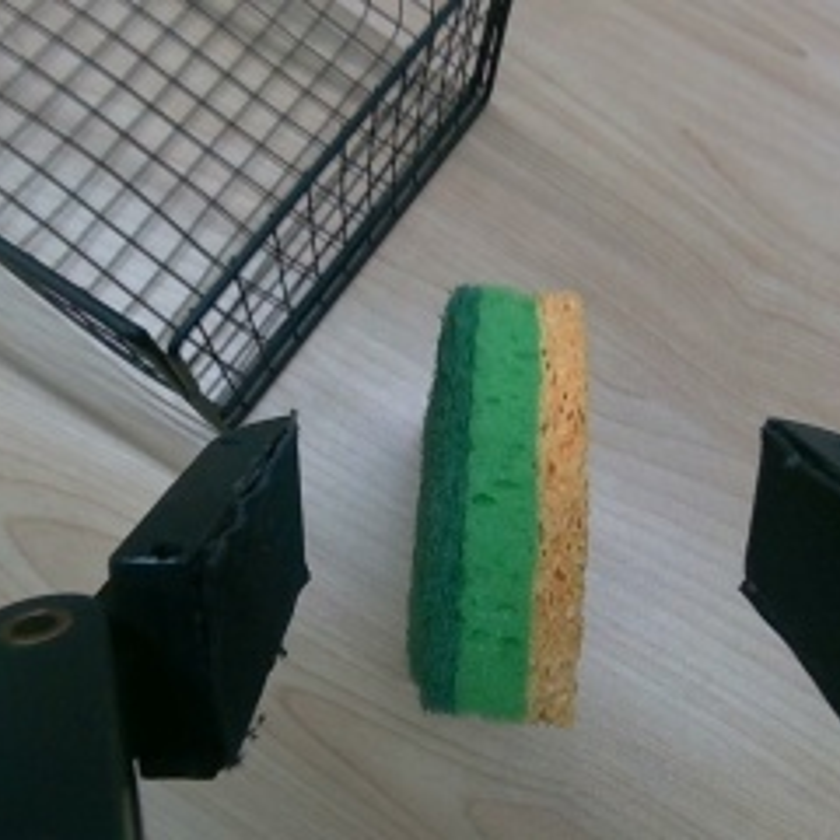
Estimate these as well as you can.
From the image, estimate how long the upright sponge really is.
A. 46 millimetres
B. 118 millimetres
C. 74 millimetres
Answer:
C
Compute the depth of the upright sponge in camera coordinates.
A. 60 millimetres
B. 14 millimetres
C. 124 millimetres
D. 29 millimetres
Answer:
C
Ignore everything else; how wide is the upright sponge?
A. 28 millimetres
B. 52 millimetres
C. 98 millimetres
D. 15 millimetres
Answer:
A
